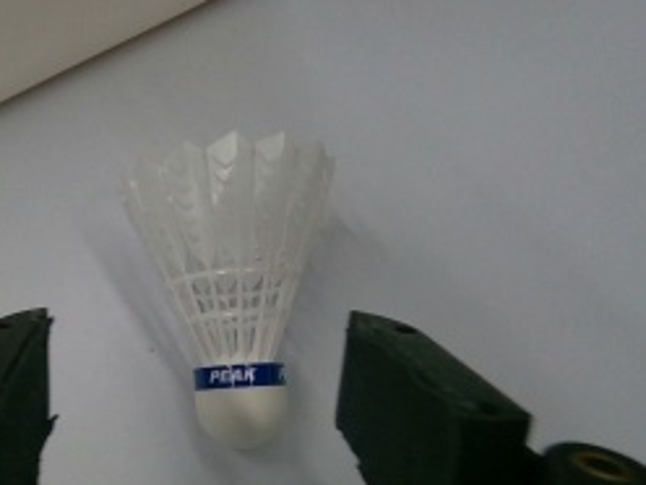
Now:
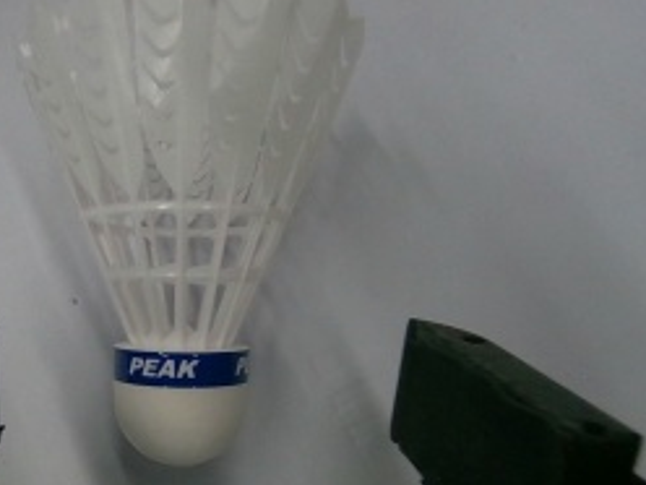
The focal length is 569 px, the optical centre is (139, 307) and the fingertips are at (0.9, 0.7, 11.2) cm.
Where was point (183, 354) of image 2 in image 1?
[245, 365]
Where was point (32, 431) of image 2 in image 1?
[130, 442]
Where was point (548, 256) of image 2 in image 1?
[479, 299]
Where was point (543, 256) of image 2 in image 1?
[476, 299]
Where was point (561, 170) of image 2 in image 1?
[480, 243]
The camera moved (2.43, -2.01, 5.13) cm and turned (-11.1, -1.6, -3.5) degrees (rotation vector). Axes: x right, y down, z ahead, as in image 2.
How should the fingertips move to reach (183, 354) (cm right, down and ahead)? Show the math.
In image 1: (245, 365)
Lens distortion: small
Corrected for the turn = (245, 365) rotated by (11.1, 1.6, 3.5) degrees = (261, 261)
Parallax in y = 261 - 354 = -93 px
Pixels from centre = 261 - 307 = -46 px
Depth = (focal length * move down - pixels from centre * move ahead) / parallax = (569 * (-2.01) - (-46) * 5.13) / (-93) = (-1143.69 - (-235.98)) / (-93) = -907.71 / (-93) = 9.8 cm
Right of the camera = (x - centre x) * depth / focal length = (183 - 139) * 9.8 / 569 = 0.8 cm
Down from the camera = (y - centre y) * depth / focal length = (354 - 307) * 9.8 / 569 = 0.8 cm
From the fingertips = (right, down, depth) - fingertips = (0.8, 0.8, 9.8) - (0.9, 0.7, 11.2) = (-0.1, 0.1, -1.4) cm
Would the fingertips close on that exact spot? yes
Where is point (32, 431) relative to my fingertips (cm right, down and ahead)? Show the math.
In image 1: (130, 442)
Lens distortion: small
Corrected for the turn = (130, 442) rotated by (11.1, 1.6, 3.5) degrees = (141, 329)
Parallax in x = 141 - 32 = 109 px
Pixels from centre = 141 - 139 = 2 px
Depth = (focal length * move right - pixels from centre * move ahead) / parallax = (569 * 2.43 - 2 * 5.13) / 109 = (1382.67 - 10.26) / 109 = 1372.41 / 109 = 12.6 cm
Right of the camera = (x - centre x) * depth / focal length = (32 - 139) * 12.6 / 569 = -2.4 cm
Down from the camera = (y - centre y) * depth / focal length = (431 - 307) * 12.6 / 569 = 2.7 cm
From the fingertips = (right, down, depth) - fingertips = (-2.4, 2.7, 12.6) - (0.9, 0.7, 11.2) = (-3.3, 2.0, 1.4) cm
Would the fingertips close on that exact spot? no
